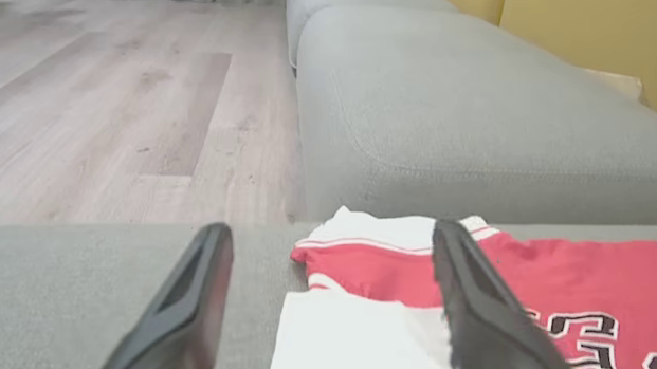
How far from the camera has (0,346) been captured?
28.2cm

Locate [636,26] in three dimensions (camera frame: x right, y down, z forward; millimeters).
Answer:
(589, -302, 980)

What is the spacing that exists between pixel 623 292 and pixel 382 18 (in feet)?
3.539

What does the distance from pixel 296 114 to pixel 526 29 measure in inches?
28.68

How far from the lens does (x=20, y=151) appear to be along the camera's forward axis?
1.309 m

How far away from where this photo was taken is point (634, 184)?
0.644 meters

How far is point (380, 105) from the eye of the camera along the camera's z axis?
751mm

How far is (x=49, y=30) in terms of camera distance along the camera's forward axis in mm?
2490

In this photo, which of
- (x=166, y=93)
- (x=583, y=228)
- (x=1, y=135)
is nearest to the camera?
(x=583, y=228)

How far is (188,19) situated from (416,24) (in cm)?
207.3

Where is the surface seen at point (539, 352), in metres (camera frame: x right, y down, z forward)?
(0.029, 0.023, 0.071)

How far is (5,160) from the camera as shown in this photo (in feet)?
4.172

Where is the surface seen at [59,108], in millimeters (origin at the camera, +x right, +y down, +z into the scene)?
(-832, -237, 1595)

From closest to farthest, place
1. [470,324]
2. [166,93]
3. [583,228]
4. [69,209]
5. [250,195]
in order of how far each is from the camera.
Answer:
[470,324]
[583,228]
[69,209]
[250,195]
[166,93]

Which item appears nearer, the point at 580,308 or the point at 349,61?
the point at 580,308

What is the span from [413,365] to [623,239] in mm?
294

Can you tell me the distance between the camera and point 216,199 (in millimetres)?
1178

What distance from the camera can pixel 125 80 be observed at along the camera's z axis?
1.890m

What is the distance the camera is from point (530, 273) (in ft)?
1.188

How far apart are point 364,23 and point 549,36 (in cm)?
47.4

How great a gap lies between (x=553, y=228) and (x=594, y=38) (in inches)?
32.14

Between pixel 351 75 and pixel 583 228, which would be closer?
pixel 583 228

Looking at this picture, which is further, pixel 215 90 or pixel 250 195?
pixel 215 90
